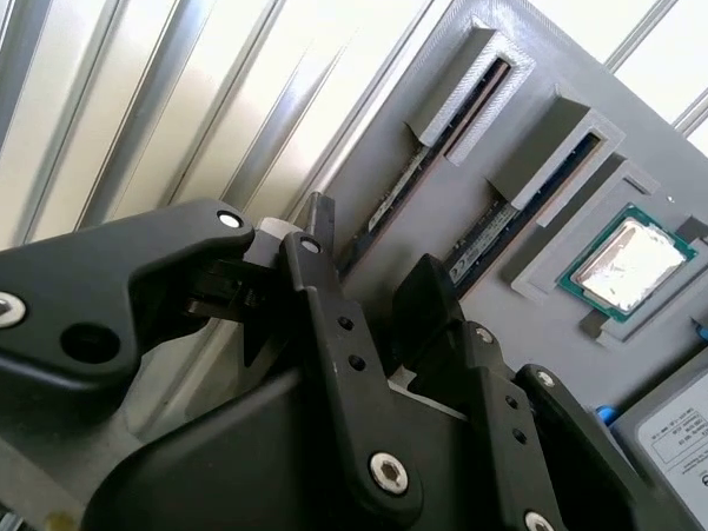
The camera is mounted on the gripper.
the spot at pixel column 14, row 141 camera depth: 158 mm
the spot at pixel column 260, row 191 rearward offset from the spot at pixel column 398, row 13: 26 mm
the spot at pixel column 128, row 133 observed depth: 158 mm
